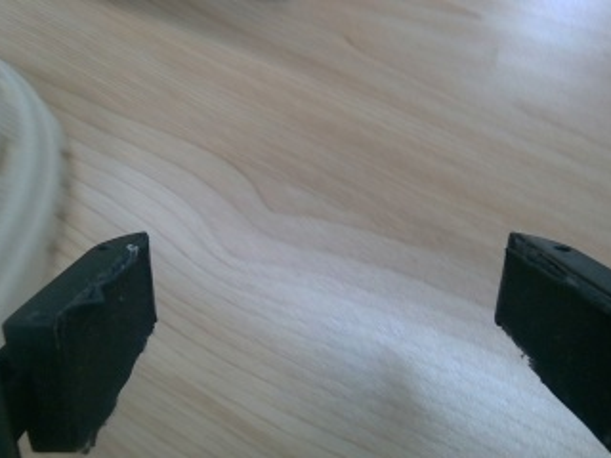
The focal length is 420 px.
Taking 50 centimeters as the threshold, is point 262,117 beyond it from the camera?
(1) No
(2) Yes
(1)
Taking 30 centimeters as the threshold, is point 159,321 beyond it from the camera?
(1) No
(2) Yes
(1)
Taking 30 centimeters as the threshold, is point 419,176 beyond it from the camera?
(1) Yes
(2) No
(2)
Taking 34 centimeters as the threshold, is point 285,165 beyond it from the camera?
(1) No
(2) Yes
(1)
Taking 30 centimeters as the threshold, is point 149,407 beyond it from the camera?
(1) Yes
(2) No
(2)
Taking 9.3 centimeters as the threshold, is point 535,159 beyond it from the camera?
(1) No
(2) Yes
(2)
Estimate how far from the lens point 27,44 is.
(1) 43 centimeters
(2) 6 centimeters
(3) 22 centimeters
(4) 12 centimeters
(3)
